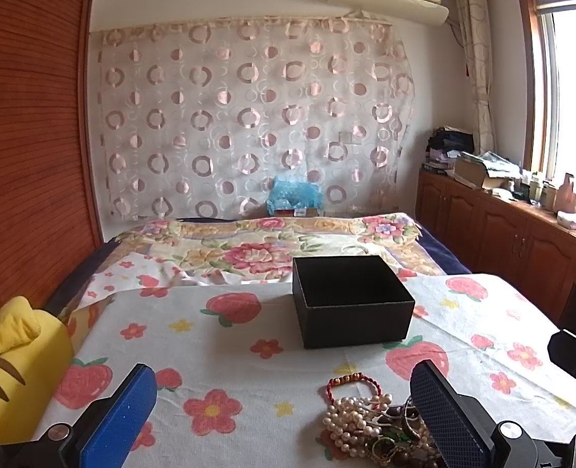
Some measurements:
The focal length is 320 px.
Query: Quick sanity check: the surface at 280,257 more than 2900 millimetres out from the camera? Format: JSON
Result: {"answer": false}
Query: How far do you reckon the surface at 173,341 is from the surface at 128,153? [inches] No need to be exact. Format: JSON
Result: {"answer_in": 81}
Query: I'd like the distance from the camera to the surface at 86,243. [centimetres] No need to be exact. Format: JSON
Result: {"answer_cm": 113}
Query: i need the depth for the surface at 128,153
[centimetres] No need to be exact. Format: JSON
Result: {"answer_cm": 200}
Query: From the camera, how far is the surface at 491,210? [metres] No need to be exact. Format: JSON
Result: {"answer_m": 1.52}
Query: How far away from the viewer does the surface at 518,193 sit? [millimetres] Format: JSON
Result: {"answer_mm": 1528}
